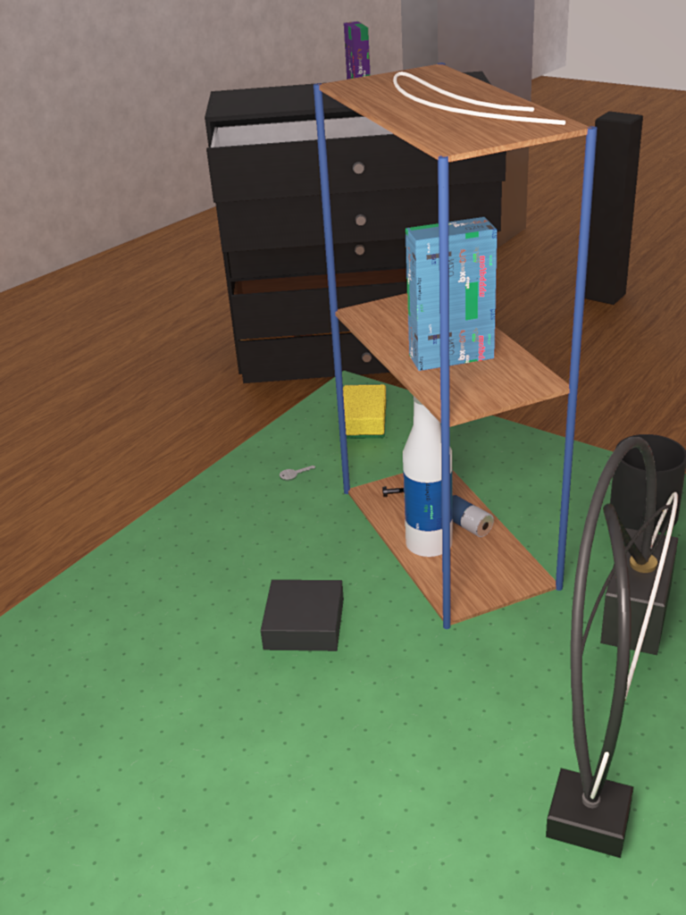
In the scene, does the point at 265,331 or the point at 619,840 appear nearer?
the point at 619,840

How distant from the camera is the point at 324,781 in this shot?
1.04 m

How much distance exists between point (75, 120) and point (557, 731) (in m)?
3.30

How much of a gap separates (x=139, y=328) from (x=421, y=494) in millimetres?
2367

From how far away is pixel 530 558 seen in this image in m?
1.30

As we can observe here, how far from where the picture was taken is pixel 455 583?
1.27 meters

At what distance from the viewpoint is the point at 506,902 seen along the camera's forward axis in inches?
35.99

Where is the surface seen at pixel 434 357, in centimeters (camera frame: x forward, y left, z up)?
(114.6, -10.1, 11.0)

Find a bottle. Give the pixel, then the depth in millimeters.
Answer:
(424,484), 1251 millimeters

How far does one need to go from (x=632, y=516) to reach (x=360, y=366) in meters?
1.79

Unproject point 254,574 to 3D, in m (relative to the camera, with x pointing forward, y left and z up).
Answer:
(1.312, 0.113, -0.148)

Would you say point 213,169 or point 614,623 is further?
point 213,169

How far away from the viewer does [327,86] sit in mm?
1132

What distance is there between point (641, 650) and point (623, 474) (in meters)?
0.25

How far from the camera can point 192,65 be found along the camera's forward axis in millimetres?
4055

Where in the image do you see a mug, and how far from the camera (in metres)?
(634,481), 1.297 metres

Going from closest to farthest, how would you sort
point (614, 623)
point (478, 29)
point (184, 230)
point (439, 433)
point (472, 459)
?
point (614, 623) < point (439, 433) < point (472, 459) < point (478, 29) < point (184, 230)

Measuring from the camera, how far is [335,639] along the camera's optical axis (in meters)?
1.18

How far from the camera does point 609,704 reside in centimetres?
109.7
